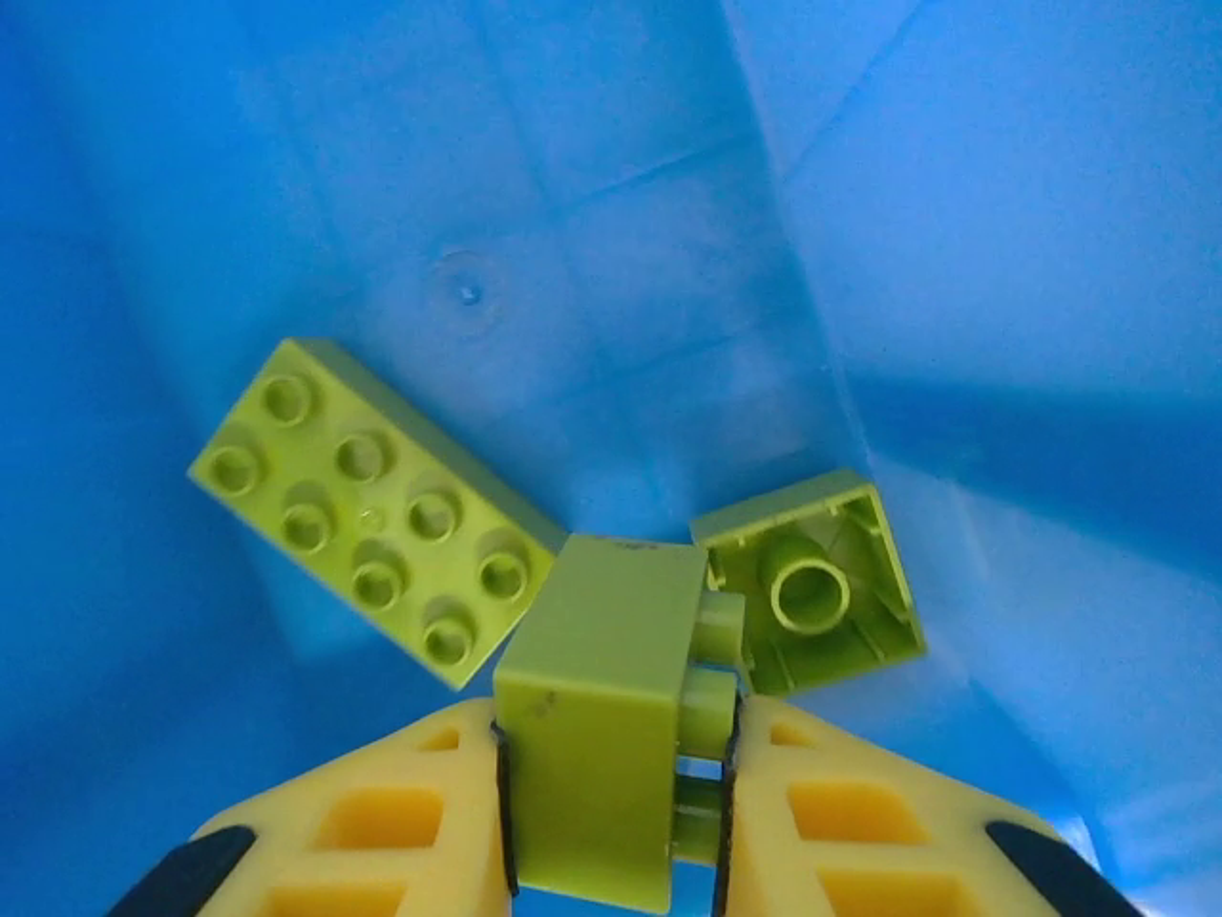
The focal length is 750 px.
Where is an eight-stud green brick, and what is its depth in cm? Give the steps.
Pixel: (373, 507)
Edge pixels: (320, 581), (440, 432)
Size in pixels = sqrt((440 - 320)^2 + (581 - 432)^2) = 191 px
True size ≈ 3.4 cm
Depth = focal length * true size / size in pixels = 750 * 3.4 / 191 = 13.4 cm
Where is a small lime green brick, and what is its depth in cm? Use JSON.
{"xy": [596, 698], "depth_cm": 7.6}
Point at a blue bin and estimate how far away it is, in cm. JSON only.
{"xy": [573, 172], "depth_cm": 14.1}
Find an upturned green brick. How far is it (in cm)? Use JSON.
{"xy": [812, 602], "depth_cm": 13.1}
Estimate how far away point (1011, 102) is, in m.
0.067
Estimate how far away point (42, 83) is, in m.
0.138
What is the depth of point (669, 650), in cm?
8.2
